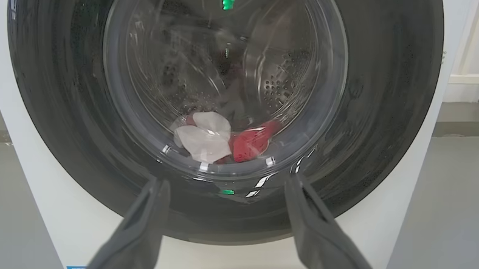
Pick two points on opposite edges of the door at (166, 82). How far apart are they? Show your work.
True span ≈ 45.6 cm
Endpoints: (16, 82), (435, 82)
Span in pixels = 435 − 16 = 419 px
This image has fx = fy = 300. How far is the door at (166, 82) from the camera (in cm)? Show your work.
Depth = focal length × true span / span in pixels = 300 × 45.6 / 419 = 32.6 cm
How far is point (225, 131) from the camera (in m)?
0.46
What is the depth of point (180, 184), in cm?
39.7
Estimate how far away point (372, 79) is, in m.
0.33
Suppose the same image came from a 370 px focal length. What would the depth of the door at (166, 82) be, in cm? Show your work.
Depth = focal length × true span / span in pixels = 370 × 45.6 / 419 = 40.3 cm
